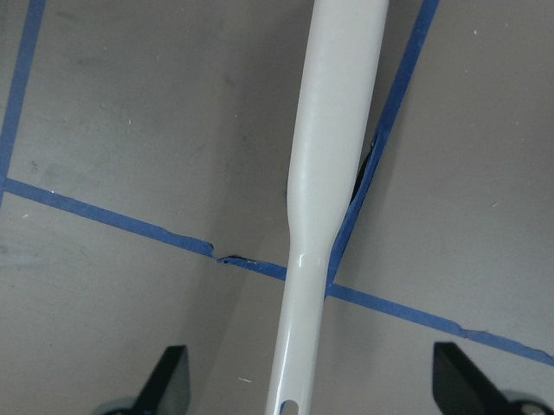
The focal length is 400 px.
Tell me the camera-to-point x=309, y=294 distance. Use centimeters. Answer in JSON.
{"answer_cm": 22.7}
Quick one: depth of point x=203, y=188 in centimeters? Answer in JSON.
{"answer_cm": 27.6}
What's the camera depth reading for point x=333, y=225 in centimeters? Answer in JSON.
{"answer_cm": 22.7}
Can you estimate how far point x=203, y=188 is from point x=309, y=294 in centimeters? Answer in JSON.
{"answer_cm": 10.5}
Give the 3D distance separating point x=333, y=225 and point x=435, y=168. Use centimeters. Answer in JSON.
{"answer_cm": 9.7}
